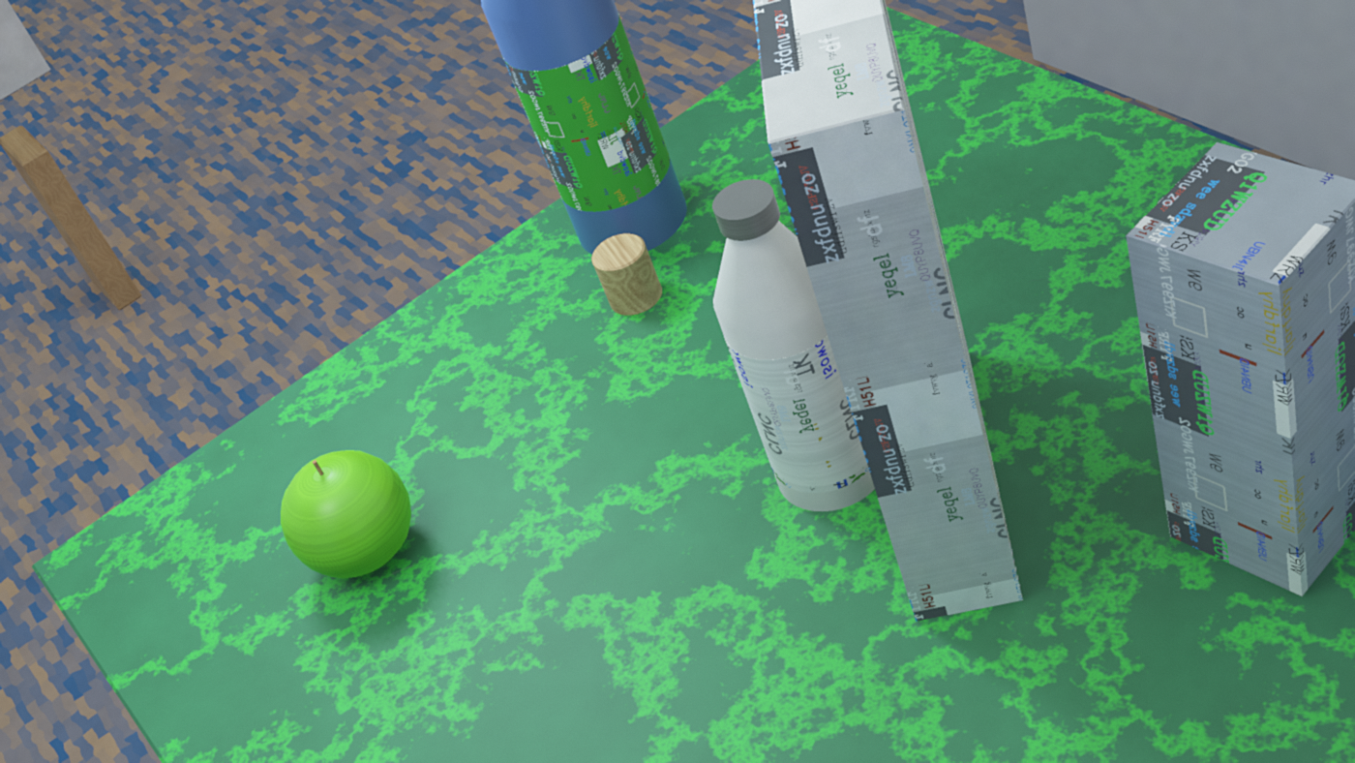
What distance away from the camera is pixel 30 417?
108.94 inches

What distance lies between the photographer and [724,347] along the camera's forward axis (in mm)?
1050

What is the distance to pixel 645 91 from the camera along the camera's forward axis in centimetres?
110.0

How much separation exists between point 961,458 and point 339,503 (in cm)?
35.7

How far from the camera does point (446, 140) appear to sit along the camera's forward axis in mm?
3009

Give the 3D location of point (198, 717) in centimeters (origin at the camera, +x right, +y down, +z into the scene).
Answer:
(-26.2, 18.4, 95.3)

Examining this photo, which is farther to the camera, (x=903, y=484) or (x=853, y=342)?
(x=903, y=484)

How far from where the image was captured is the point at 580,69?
1.047m

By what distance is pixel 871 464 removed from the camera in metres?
0.786

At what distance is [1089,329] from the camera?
0.973 m

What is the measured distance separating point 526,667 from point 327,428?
26.6 cm

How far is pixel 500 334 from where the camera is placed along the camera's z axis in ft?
3.679

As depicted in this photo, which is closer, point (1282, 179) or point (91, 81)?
point (1282, 179)

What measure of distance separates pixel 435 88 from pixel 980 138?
2153 mm

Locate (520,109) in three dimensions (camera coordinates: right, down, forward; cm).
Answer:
(-27.2, -46.9, 301.3)

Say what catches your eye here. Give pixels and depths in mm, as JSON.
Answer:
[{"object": "box", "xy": [886, 293], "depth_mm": 719}]

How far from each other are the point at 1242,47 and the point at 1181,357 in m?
1.683

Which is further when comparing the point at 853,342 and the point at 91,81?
the point at 91,81
